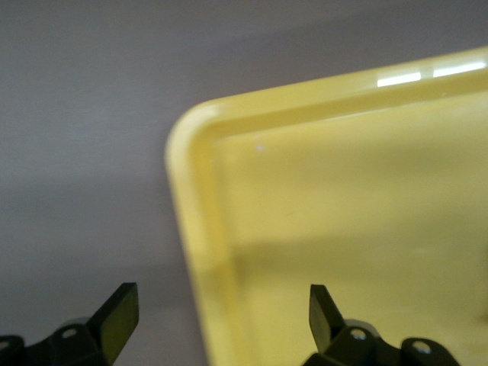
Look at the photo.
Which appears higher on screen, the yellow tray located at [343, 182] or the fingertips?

In the photo, the yellow tray located at [343, 182] appears higher than the fingertips.

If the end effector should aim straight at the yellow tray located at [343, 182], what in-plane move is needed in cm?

Correction is 8.3 centimetres right and 5.5 centimetres up.

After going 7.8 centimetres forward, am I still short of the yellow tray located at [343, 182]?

No.

